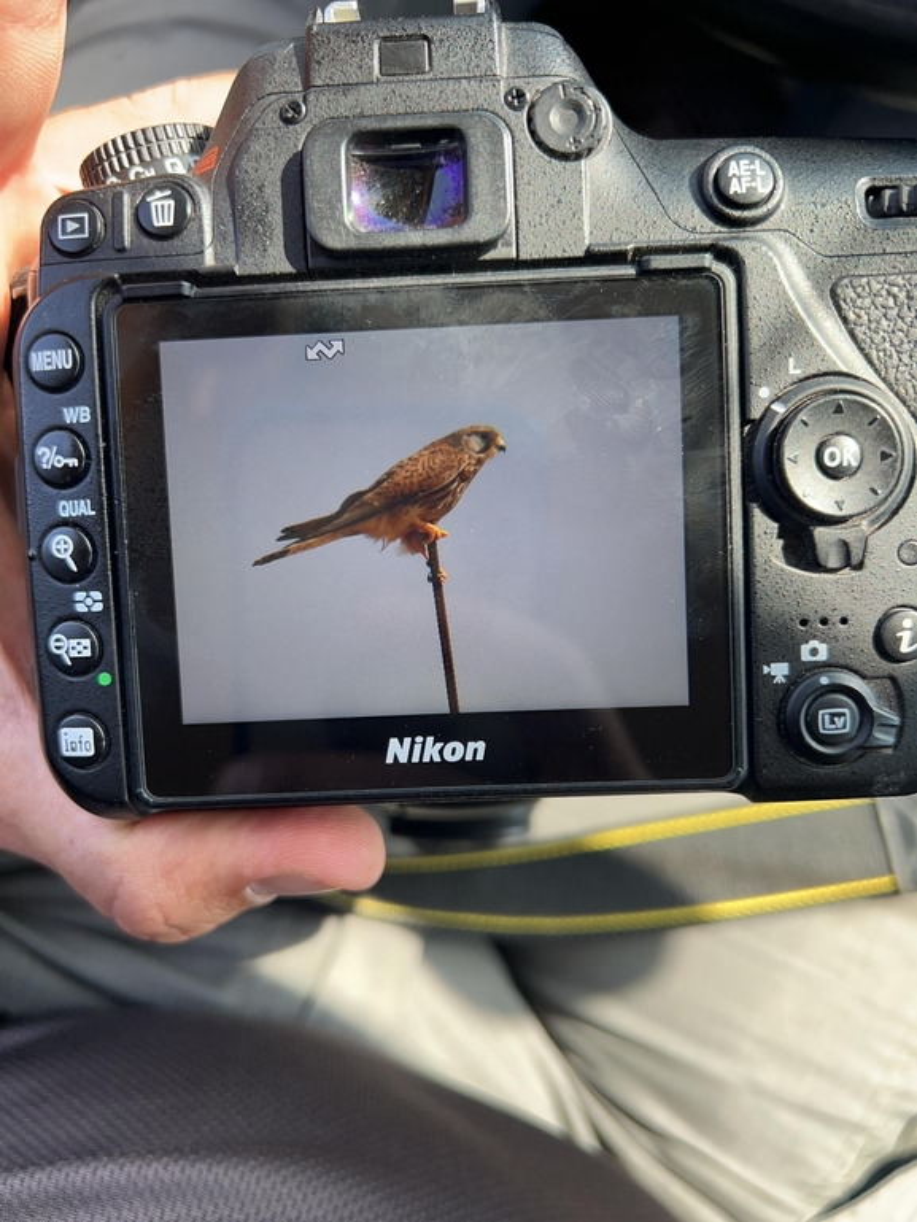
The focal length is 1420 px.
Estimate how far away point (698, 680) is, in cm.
17.9
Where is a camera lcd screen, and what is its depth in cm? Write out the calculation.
Location: (407, 469)
Edge pixels: (131, 545), (727, 526)
Apparent size = √((727 - 131)² + (545 - 526)²) = 596 px
Actual size ≈ 7.5 cm
Distance from the camera = focal length × actual size / apparent size = 1420 × 7.5 / 596 = 17.9 cm
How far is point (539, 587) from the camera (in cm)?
17.9
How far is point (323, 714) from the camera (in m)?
0.182
